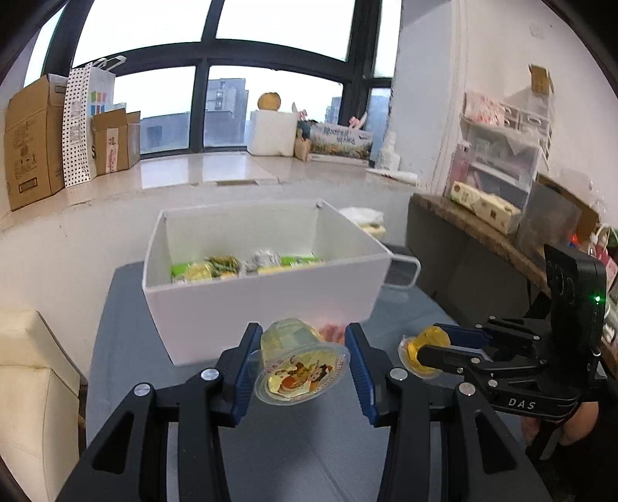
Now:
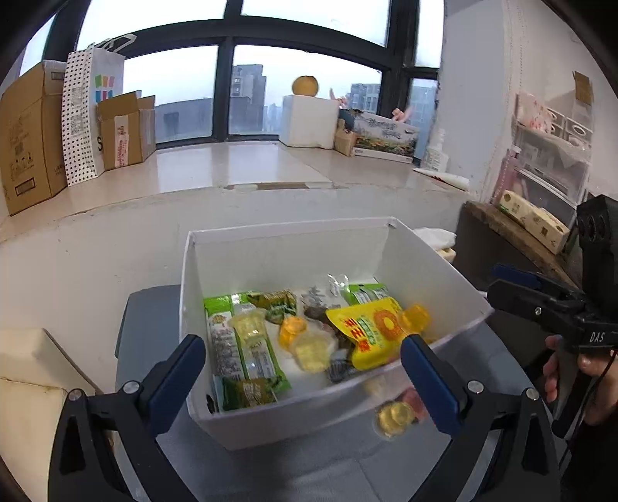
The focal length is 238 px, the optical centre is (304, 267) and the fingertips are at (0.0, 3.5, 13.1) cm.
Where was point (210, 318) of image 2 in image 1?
[175, 278]
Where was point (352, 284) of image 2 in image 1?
[290, 255]
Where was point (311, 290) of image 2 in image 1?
[254, 258]
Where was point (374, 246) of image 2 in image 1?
[308, 225]
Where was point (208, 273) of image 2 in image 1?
[175, 244]
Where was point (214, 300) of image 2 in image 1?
[180, 267]
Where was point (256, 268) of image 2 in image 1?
[211, 240]
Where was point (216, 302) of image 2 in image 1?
[180, 268]
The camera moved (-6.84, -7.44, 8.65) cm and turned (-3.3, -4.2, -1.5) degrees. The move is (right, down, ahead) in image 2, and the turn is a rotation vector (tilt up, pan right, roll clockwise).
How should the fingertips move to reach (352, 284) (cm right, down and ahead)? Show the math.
Same point in image 1: (290, 255)
Lens distortion: small
Corrected for the turn = (290, 255) rotated by (3.3, 4.2, 1.5) degrees = (308, 241)
Shift in x = 308 - 352 = -44 px
Pixels from centre = 308 - 304 = 4 px
Depth = (focal length · move right - pixels from centre · move ahead) / shift = (238 · (-6.84) - 4 · 8.65) / (-44) = (-1627.92 - 34.6) / (-44) = -1662.52 / (-44) = 37.8 cm
Right of the camera = (x - centre x) · depth / focal length = (352 - 304) · 37.8 / 238 = 7.6 cm
Down from the camera = (y - centre y) · depth / focal length = (284 - 267) · 37.8 / 238 = 2.7 cm
From the fingertips = (right, down, depth) - fingertips = (7.6, 2.7, 37.8) - (0.0, 3.5, 13.1) = (7.6, -0.8, 24.7) cm
Between the fingers? no
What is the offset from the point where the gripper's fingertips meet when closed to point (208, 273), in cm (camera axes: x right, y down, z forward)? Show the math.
Same point in image 1: (175, 244)
Lens distortion: too large to triangulate
Estimated depth ≈ 28.3 cm
Right of the camera ≈ -12.1 cm
Down from the camera ≈ 0.8 cm
From the fingertips = (right, down, depth) - fingertips = (-12.1, 0.8, 28.3) - (0.0, 3.5, 13.1) = (-12.1, -2.7, 15.2) cm
Between the fingers? no
